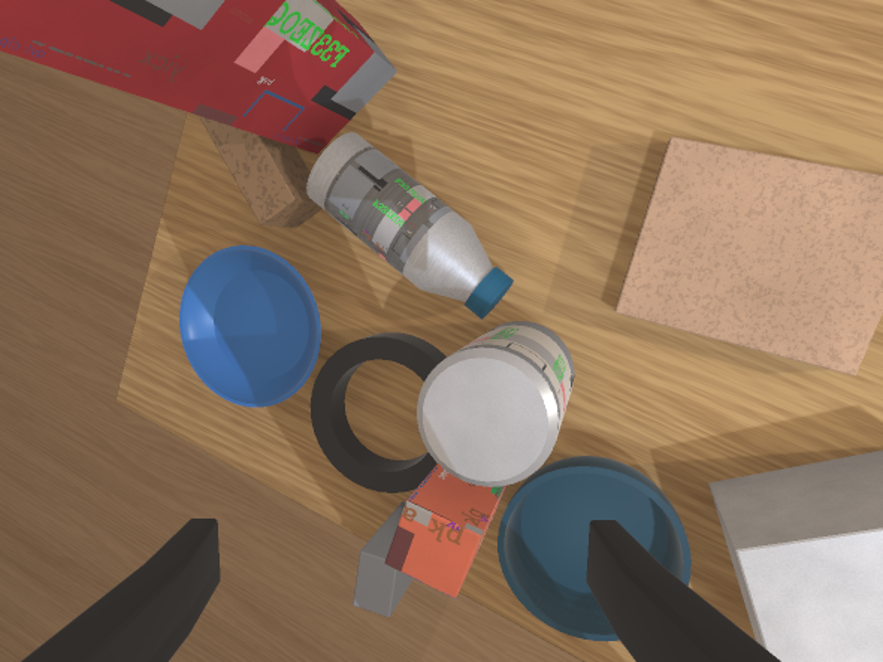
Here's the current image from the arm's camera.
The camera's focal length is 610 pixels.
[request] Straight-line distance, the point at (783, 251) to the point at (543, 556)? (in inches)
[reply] 9.0 inches
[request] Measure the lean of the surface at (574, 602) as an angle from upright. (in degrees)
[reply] 13 deg
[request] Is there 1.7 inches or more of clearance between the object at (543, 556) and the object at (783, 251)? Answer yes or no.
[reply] Yes
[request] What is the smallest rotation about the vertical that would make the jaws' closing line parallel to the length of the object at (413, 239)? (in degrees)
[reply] 37 deg
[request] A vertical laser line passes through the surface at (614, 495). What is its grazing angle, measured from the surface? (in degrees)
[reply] 90 deg
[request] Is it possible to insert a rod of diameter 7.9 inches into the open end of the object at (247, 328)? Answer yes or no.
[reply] No
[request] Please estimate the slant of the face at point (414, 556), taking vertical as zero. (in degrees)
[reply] 90 deg
